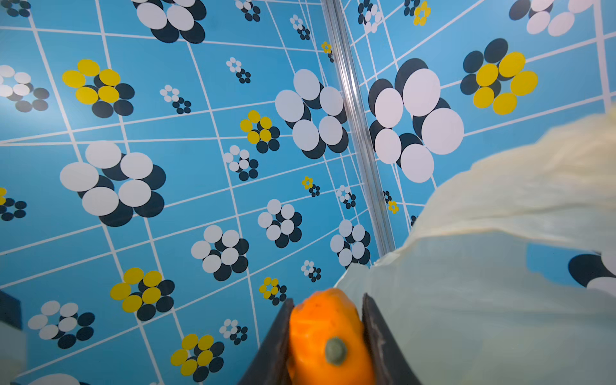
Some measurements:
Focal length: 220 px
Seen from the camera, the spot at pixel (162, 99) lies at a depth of 422 mm.
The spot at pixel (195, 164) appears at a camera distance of 445 mm.
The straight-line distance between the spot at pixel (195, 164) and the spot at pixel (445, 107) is 526 mm.
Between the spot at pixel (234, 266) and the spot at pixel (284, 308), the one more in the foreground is the spot at pixel (284, 308).
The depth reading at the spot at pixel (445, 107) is 440 mm.
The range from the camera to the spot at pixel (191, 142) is 443 mm.
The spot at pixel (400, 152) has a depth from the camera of 560 mm.
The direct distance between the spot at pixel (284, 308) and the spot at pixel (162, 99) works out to 501 mm.
